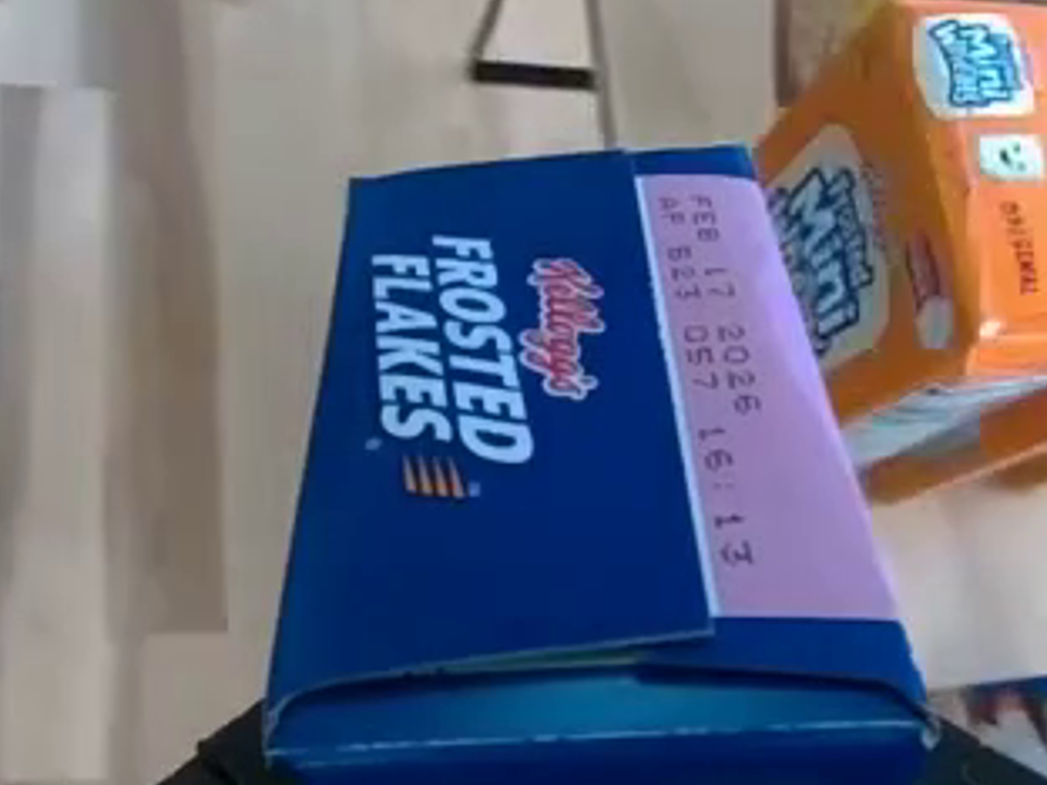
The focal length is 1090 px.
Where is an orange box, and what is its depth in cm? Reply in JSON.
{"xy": [954, 246], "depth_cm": 19.9}
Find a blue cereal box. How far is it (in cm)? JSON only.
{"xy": [595, 709], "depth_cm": 6.9}
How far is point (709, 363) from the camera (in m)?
0.089
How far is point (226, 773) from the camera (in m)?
0.072
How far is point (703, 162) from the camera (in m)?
0.111
